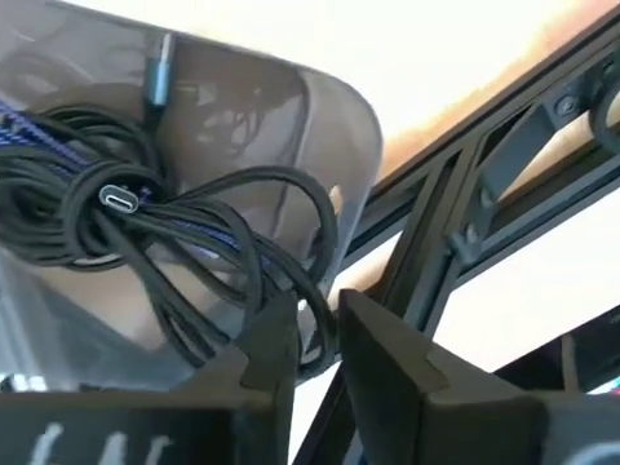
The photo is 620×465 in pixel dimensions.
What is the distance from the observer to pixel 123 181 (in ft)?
0.523

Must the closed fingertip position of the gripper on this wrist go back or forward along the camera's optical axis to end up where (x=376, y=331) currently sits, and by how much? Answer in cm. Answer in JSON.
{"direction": "back", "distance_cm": 3.0}

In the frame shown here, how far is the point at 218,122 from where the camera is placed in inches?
7.92

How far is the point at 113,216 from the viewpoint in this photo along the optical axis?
6.19 inches

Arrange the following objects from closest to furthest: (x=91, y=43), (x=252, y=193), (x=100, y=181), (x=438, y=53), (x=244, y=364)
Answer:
(x=244, y=364) → (x=100, y=181) → (x=91, y=43) → (x=438, y=53) → (x=252, y=193)

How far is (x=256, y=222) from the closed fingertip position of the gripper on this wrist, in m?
0.126

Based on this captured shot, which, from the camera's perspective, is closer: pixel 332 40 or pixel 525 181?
pixel 332 40

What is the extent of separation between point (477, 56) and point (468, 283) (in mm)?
133

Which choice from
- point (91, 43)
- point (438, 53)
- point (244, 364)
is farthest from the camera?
point (438, 53)

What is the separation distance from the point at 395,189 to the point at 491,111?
0.056 m

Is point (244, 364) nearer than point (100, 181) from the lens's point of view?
Yes

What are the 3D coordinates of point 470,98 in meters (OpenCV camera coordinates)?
(0.078, -0.065, 0.211)

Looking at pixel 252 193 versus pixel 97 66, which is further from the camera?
pixel 252 193

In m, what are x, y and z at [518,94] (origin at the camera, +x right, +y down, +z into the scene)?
(0.096, -0.063, 0.201)

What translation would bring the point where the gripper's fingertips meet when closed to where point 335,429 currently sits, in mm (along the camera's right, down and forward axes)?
(8, 48, 34)

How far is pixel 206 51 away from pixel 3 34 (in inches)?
3.46

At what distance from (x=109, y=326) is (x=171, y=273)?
0.207 ft

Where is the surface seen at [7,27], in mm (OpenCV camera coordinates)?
(-131, -89, 168)

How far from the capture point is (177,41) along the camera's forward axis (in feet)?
0.594

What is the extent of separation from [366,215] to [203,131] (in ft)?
0.308

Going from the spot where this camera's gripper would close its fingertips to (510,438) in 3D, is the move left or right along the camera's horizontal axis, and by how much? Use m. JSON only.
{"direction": "right", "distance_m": 0.018}

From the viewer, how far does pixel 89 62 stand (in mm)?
180

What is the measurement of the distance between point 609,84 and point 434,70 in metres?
0.071

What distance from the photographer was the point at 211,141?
205mm

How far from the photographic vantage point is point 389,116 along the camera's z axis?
210 mm

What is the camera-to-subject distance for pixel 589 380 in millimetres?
318

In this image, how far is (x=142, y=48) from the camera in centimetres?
18.0
